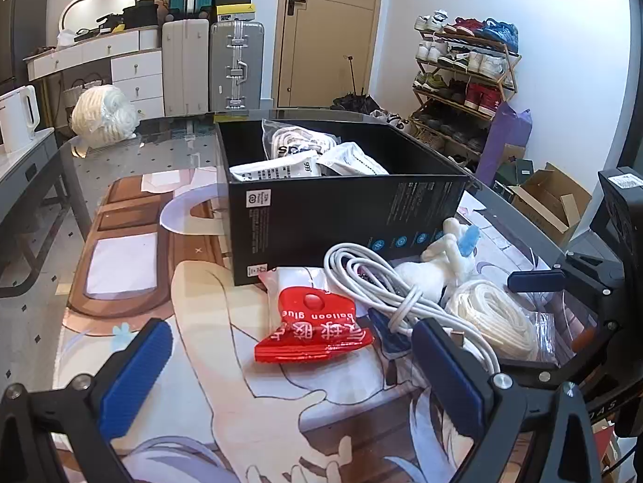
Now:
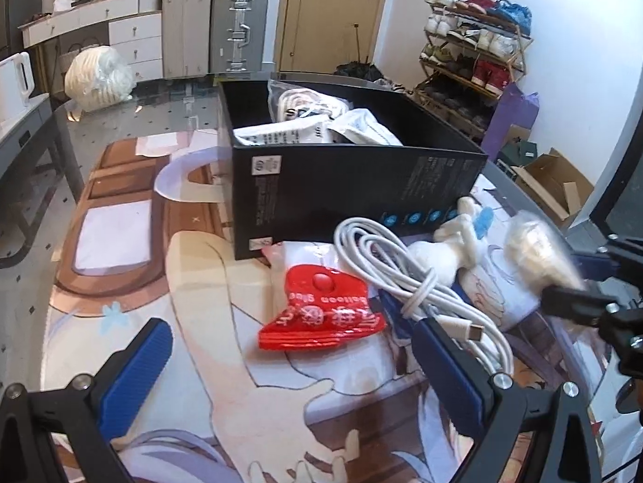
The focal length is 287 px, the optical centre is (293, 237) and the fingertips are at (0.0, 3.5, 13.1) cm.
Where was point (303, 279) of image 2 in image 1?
[295, 299]
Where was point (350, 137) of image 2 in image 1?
[338, 170]
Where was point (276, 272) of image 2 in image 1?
[272, 296]
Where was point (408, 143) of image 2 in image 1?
[394, 172]
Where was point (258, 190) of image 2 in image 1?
[252, 221]
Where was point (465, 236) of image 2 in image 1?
[449, 254]
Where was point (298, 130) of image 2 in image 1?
[289, 165]
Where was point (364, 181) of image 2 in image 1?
[349, 209]
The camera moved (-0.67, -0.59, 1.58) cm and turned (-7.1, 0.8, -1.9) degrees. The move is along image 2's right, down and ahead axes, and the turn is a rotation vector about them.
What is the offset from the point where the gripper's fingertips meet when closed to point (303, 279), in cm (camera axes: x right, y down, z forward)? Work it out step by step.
In image 1: (295, 299)
Lens distortion: small
Corrected for the turn = (295, 299) rotated by (7.1, -0.8, 1.9) degrees = (290, 263)
Parallax in y = 263 - 279 = -16 px
Pixels from centre = 263 - 237 = 26 px
Depth = (focal length * move down - pixels from centre * move ahead) / parallax = (287 * (-0.59) - 26 * 1.58) / (-16) = (-169.33 - 41.08) / (-16) = -210.41 / (-16) = 13.2 cm
Right of the camera = (x - centre x) * depth / focal length = (303 - 293) * 13.2 / 287 = 0.5 cm
Down from the camera = (y - centre y) * depth / focal length = (279 - 237) * 13.2 / 287 = 1.9 cm
Offset = (right, down, depth) - fingertips = (0.5, 1.9, 13.2) - (0.0, 3.5, 13.1) = (0.5, -1.6, 0.1) cm
Between the fingers? maybe
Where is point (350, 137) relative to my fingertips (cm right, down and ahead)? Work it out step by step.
In image 1: (338, 170)
Lens distortion: too large to triangulate
Depth by eye: about 18.4 cm
Right of the camera: about 3.9 cm
Down from the camera: about -6.8 cm
Offset = (right, down, depth) - fingertips = (3.9, -6.8, 18.4) - (0.0, 3.5, 13.1) = (3.9, -10.3, 5.3) cm
Between the fingers? no
